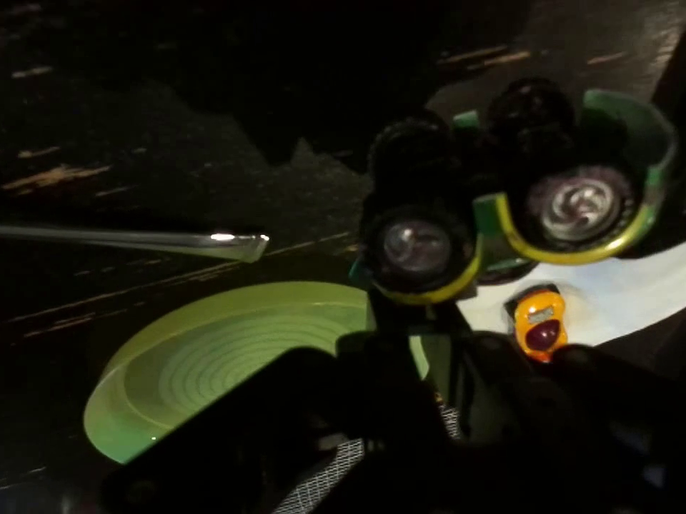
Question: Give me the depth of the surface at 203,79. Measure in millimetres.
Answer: 157 millimetres.

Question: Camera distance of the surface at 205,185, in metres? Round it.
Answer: 0.19 metres.

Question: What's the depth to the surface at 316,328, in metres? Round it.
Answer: 0.27 metres.

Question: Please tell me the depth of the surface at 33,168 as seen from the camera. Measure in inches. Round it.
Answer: 6 inches.

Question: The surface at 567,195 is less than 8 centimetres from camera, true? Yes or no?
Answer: No.

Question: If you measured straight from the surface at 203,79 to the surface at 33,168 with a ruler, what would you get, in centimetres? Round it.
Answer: 6 centimetres.

